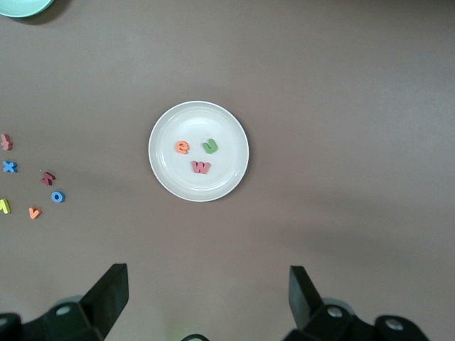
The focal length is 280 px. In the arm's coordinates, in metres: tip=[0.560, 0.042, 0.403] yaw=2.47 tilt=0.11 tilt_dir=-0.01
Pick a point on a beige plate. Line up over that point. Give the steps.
Beige plate: at (213, 187)
Going straight down, the gripper lands at: (238, 166)
Gap right in the picture ≈ -0.051 m
Gap up in the picture ≈ -0.045 m
Picture right, in the arm's axes = (cos(yaw), sin(yaw)) = (cos(2.47), sin(2.47)) = (-0.783, 0.622)
Picture up, in the arm's axes = (-sin(yaw), cos(yaw)) = (-0.622, -0.783)
Move = gap right * picture right + gap up * picture up = -0.051 * (-0.783, 0.622) + (-0.045) * (-0.622, -0.783) = (0.068, 0.004) m
Target = tip + move = (0.560, 0.042) + (0.068, 0.004) = (0.628, 0.046) m
Length of the move = sqrt(0.068^2 + 0.004^2) = 0.068 m
Already lined up (within 0.02 m)? 0.068 >= 0.02, so no
